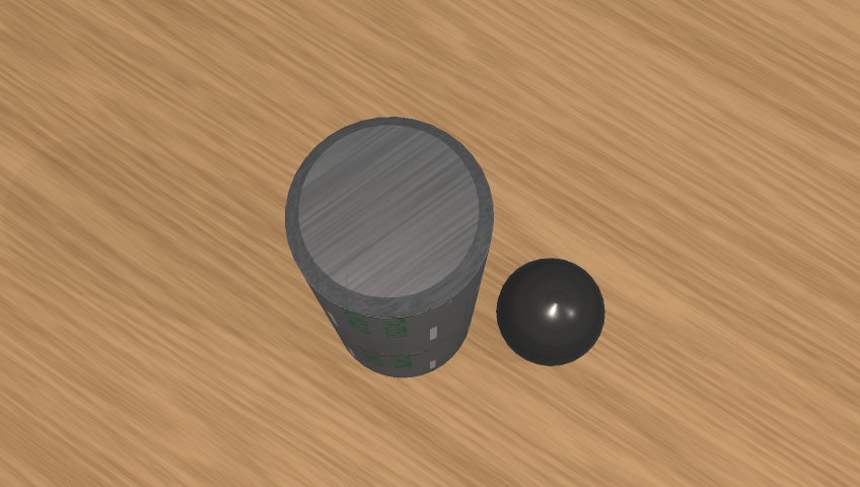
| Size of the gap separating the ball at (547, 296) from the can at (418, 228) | 0.9 cm |
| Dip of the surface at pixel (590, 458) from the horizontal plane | 0 deg |
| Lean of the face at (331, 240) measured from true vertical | 90 deg |
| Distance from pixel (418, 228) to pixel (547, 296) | 10.4 cm |
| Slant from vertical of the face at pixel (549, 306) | 80 deg |
